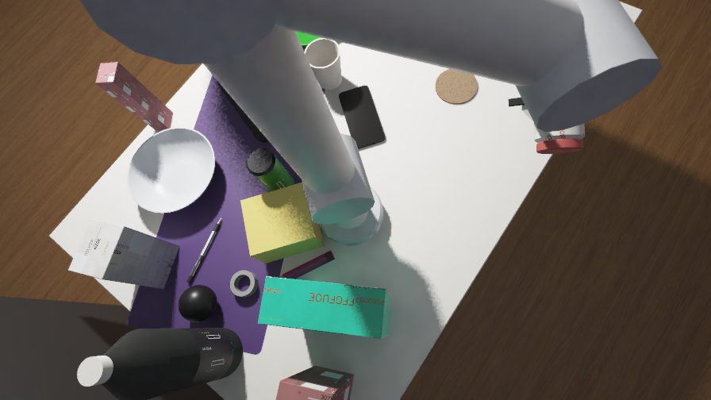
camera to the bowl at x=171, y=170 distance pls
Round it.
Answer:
84 cm
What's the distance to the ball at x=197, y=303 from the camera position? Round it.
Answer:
68 cm
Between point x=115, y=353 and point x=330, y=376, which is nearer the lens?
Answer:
point x=115, y=353
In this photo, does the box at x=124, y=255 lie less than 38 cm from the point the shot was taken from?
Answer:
no
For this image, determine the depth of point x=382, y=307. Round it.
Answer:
49 cm
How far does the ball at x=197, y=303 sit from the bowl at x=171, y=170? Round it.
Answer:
32 cm
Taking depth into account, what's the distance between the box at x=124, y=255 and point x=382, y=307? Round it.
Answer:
45 cm
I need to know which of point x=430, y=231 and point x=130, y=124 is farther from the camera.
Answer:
point x=130, y=124
